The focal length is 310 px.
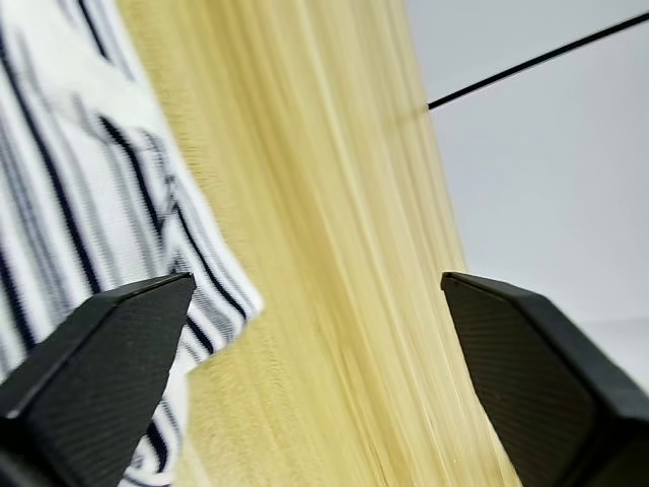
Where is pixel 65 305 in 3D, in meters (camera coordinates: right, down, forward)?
(-0.068, 0.012, 0.081)

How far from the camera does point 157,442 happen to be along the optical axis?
3.65 inches

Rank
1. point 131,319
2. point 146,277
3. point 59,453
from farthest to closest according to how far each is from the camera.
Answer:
point 146,277 → point 131,319 → point 59,453

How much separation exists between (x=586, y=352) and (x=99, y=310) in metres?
0.091

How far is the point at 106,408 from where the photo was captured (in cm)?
5.9

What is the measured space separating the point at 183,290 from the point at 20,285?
36mm

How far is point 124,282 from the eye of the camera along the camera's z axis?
0.097 meters

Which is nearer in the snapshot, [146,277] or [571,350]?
[571,350]

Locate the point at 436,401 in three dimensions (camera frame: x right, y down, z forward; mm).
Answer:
(123, 153, 337)

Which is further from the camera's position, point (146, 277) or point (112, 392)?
point (146, 277)

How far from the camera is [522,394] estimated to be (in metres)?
0.065

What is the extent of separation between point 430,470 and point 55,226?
32.8 cm

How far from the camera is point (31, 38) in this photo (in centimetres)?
8.3

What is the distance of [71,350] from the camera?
0.172ft

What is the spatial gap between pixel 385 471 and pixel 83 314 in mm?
225

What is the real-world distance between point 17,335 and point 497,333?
0.113 m

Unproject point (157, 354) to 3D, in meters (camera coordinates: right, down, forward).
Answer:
(-0.042, 0.024, 0.078)

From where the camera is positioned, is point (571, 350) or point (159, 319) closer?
point (571, 350)

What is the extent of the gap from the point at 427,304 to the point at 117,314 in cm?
36.5

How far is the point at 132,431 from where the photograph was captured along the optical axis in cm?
6.8

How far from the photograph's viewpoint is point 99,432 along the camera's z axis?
0.188ft

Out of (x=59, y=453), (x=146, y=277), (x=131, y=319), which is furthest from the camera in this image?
(x=146, y=277)

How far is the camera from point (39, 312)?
0.249 ft
